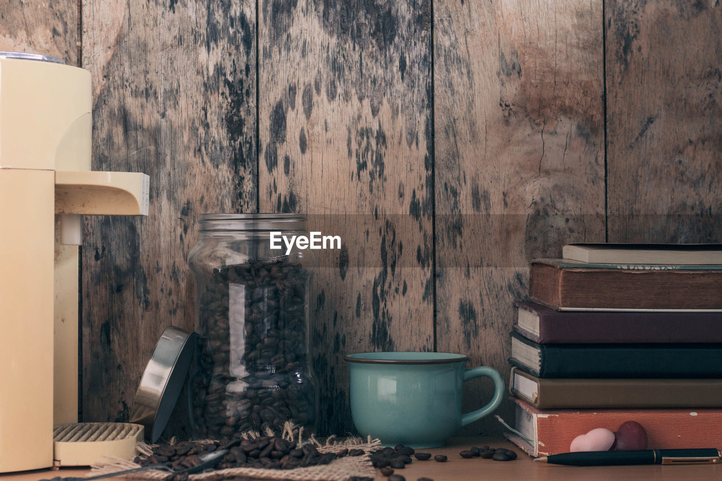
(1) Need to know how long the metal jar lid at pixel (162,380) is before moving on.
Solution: 90 millimeters
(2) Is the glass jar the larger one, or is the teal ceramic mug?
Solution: the glass jar
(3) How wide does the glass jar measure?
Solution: 88 millimeters
